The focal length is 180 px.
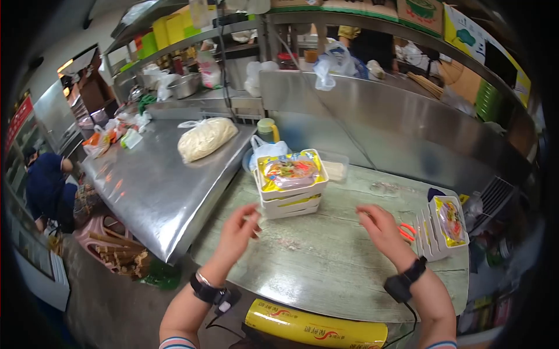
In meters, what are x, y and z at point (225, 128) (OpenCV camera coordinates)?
(-0.189, -0.170, 0.633)

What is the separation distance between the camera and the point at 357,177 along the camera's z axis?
24.55 inches

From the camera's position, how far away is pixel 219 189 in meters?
0.549

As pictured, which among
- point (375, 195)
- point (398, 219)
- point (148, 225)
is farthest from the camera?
point (375, 195)

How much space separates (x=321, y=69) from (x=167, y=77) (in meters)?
0.786

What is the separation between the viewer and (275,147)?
0.574 meters

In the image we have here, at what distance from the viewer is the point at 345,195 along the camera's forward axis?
0.585 meters

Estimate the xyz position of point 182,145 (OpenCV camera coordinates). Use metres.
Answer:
(-0.350, -0.107, 0.598)

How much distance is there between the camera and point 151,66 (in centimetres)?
108.5

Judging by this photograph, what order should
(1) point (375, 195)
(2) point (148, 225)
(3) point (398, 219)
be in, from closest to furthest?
(2) point (148, 225) < (3) point (398, 219) < (1) point (375, 195)

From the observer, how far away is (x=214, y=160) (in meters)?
0.620

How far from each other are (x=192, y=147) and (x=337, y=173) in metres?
0.535

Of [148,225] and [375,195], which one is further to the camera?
[375,195]

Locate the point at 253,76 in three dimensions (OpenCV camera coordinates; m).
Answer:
(-0.075, -0.320, 0.523)

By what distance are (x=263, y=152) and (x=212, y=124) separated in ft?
0.742

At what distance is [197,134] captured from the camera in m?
0.594

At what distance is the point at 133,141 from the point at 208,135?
60.3 cm

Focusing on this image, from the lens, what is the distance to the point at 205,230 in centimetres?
52.6

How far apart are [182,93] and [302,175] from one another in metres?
0.744

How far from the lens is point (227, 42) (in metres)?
1.066

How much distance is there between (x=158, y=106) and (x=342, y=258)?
131.9 centimetres
